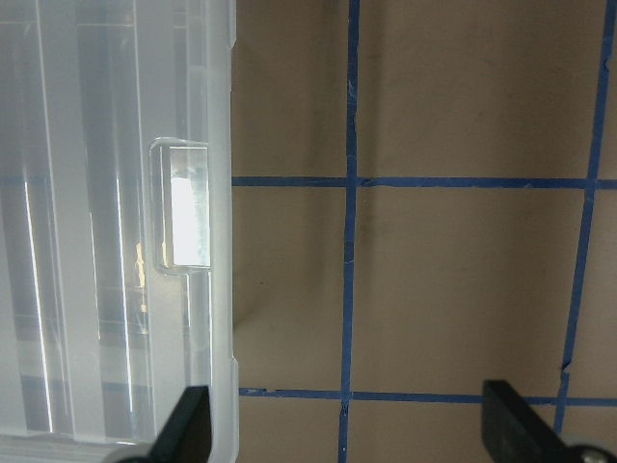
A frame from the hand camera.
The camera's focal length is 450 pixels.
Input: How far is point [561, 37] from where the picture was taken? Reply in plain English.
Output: The distance between the camera and point [561, 37] comes out to 41.7 cm.
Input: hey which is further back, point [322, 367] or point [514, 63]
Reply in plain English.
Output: Looking at point [322, 367] and point [514, 63], the one further back is point [322, 367].
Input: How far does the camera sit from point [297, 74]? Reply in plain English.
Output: The camera sees point [297, 74] at a depth of 43.5 cm.
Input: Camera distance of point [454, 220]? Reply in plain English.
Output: The z-distance from the camera to point [454, 220] is 45.7 cm.
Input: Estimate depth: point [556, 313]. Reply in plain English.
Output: From where the picture was taken, point [556, 313] is about 47.3 cm away.
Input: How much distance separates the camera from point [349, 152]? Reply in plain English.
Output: Point [349, 152] lies at roughly 44.8 cm from the camera.
